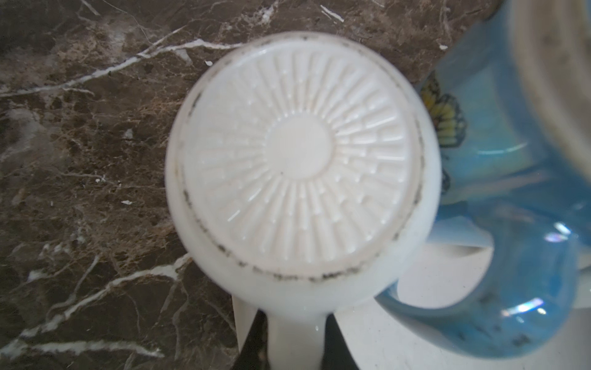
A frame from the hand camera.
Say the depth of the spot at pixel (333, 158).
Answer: Maybe 6.4 cm.
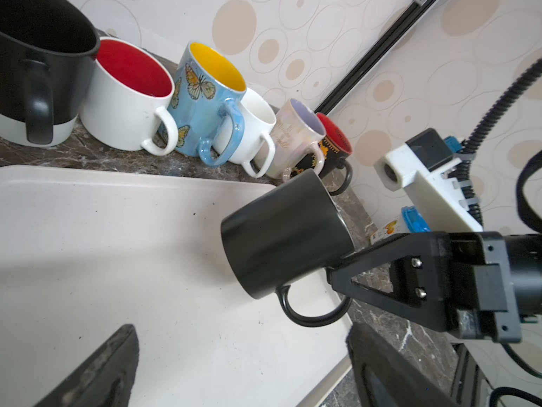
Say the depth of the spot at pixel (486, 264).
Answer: Maybe 16.7 cm.
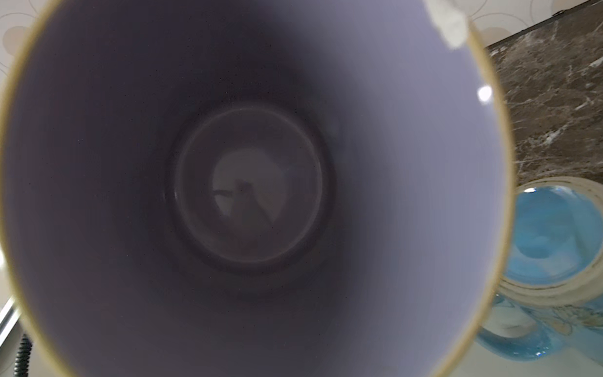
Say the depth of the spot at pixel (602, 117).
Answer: Maybe 36.3 cm.
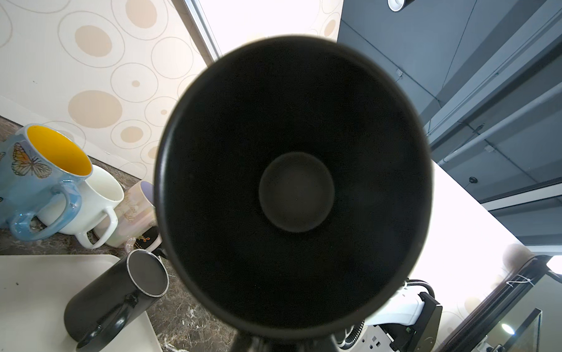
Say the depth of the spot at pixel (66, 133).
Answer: Maybe 51.4 cm.
